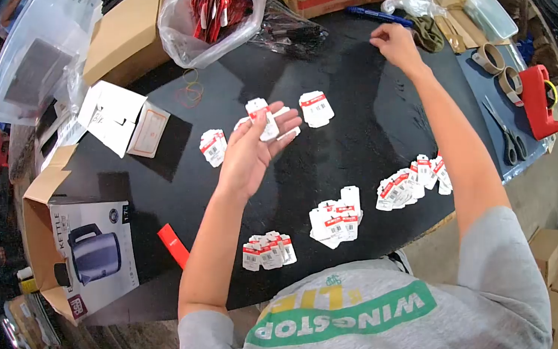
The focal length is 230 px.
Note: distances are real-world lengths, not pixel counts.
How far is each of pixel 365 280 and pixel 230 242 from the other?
0.194 meters

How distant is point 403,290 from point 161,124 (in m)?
0.503

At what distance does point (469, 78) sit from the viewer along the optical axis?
1.187ft

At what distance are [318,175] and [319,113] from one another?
112mm

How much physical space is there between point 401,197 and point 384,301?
0.716 feet

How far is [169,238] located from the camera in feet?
1.377

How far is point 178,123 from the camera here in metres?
0.441

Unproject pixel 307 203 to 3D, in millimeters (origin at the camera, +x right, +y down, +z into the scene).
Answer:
(51, 51, 404)

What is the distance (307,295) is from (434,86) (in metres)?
0.364

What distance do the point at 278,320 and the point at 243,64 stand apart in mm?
441

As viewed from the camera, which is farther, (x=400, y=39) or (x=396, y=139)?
(x=396, y=139)

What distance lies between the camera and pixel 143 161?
0.437 meters

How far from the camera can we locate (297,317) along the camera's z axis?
0.236 m

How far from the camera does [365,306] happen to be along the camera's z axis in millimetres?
226

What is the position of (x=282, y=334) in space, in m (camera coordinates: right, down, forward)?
(-0.005, 0.185, 0.219)

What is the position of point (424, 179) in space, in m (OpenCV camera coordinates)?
(0.273, 0.010, 0.370)

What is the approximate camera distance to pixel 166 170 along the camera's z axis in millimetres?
430

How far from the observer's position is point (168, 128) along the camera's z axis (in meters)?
0.439

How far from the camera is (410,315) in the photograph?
18.1cm
